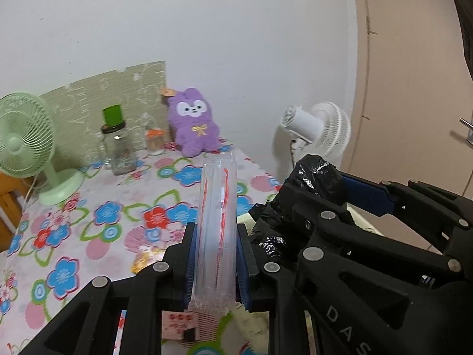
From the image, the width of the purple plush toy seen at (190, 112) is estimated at 11.9 centimetres.
